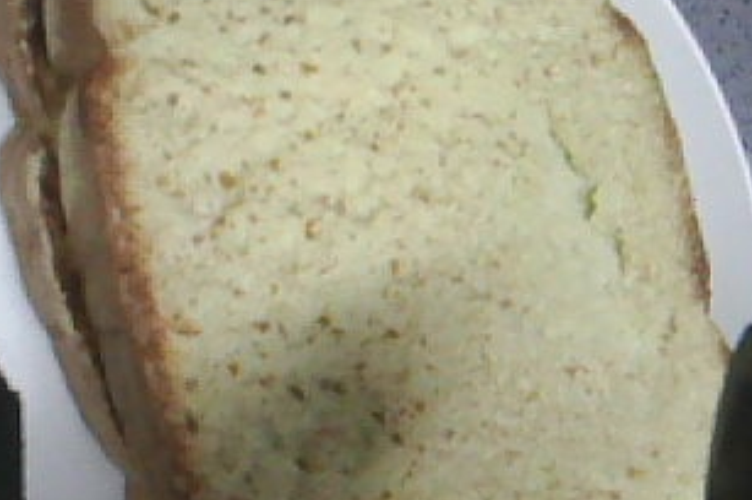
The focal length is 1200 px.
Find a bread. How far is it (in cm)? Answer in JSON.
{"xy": [346, 197], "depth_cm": 18.3}
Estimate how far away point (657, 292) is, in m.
0.212
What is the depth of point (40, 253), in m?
0.181
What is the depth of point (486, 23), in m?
0.202
